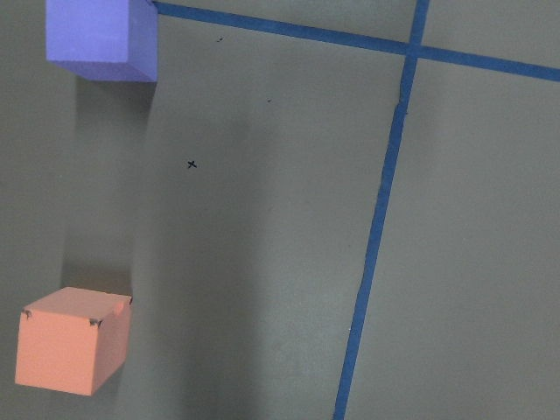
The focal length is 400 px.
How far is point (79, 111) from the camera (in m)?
0.34
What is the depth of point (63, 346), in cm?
29.7
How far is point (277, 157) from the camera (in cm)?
34.2
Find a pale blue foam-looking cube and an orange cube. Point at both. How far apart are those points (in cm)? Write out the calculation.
Pale blue foam-looking cube: at (101, 39), depth ≈ 28.2 cm
Orange cube: at (73, 343), depth ≈ 29.7 cm
Gap in the image plane ≈ 21.9 cm
Depth gap = 29.7 - 28.2 = 1.5 cm
Distance = sqrt(gap in the image plane^2 + depth gap^2) = sqrt(21.9^2 + 1.5^2) = 22.0 cm
